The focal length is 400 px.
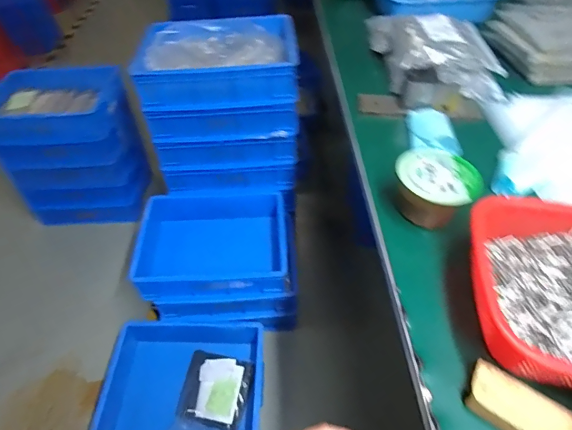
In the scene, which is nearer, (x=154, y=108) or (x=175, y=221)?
(x=154, y=108)

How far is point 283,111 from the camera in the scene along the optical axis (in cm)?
100.6

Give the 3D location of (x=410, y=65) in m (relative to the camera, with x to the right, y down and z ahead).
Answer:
(0.230, -0.279, 0.730)

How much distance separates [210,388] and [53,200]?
887mm

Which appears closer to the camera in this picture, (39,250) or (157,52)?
(157,52)

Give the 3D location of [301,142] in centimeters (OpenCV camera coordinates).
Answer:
(6.5, -32.0, 172.0)

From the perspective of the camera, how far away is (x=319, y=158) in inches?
66.36

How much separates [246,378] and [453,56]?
37.44 inches

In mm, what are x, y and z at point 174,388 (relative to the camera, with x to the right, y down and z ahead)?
(-300, 462, 1083)

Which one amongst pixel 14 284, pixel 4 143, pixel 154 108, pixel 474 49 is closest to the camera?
pixel 474 49

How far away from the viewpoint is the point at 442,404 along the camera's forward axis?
40.6 centimetres

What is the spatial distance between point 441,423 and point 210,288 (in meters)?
0.775

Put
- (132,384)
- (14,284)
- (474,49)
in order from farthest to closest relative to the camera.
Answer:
(14,284) → (132,384) → (474,49)

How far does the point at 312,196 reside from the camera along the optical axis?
5.456 ft

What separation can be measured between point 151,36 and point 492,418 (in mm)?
1029

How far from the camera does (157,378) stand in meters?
1.100

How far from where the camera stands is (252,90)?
0.961 meters

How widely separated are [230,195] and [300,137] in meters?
0.627

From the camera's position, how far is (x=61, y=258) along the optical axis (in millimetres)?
1724

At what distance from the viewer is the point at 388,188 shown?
59.0cm

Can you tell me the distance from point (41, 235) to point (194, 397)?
1132 mm

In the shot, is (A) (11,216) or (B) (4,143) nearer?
(B) (4,143)

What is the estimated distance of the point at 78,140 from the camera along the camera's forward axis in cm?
124.3
